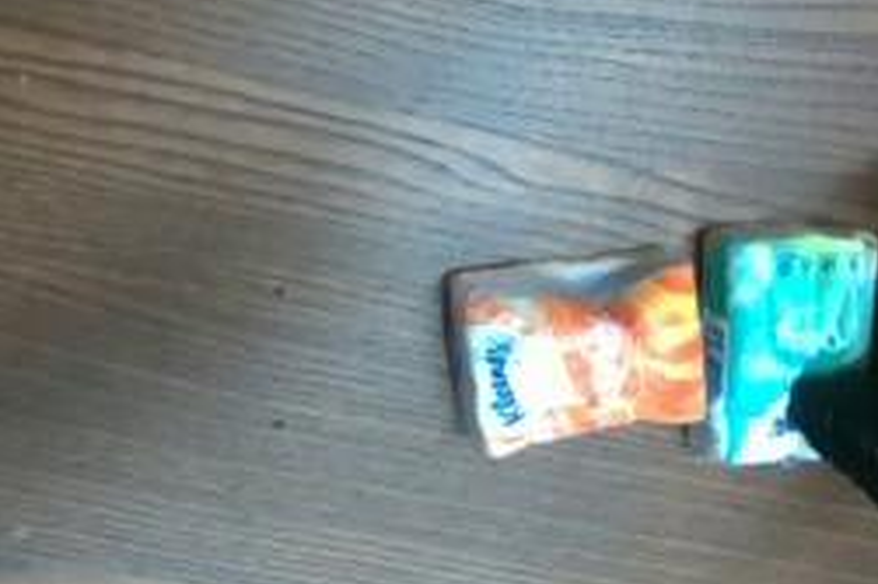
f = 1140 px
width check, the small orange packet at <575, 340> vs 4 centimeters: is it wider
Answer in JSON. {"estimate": true}
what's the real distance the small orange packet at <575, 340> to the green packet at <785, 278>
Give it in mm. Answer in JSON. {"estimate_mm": 69}
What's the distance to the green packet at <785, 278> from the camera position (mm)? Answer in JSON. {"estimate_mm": 349}
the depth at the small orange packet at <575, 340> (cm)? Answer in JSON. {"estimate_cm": 34.1}
